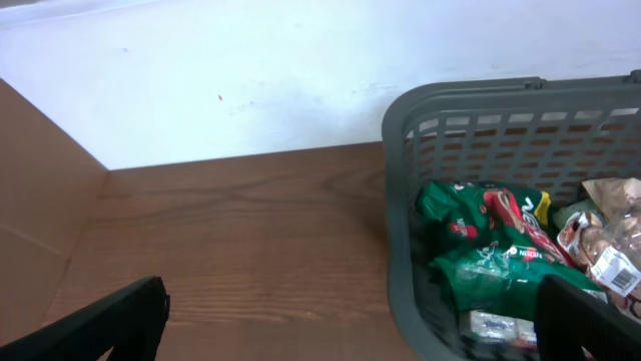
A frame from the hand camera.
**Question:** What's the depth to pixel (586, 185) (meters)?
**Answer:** Pixel (586, 185) sits about 0.447 m away.

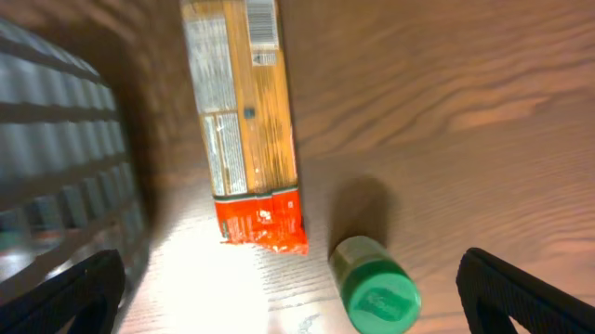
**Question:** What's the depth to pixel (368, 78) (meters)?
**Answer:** Pixel (368, 78) sits about 0.313 m away.

